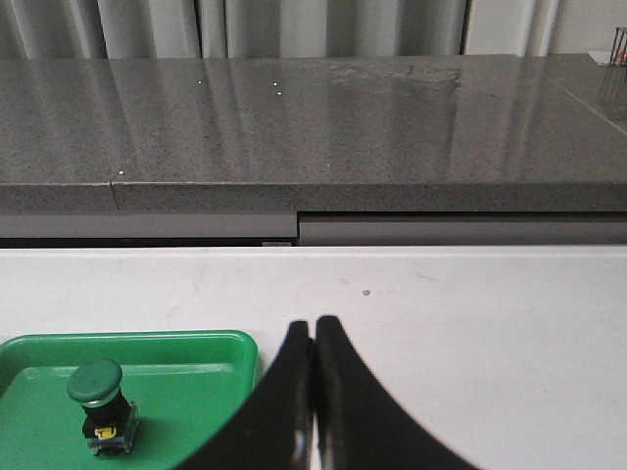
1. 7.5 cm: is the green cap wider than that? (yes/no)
No.
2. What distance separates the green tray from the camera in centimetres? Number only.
45.0
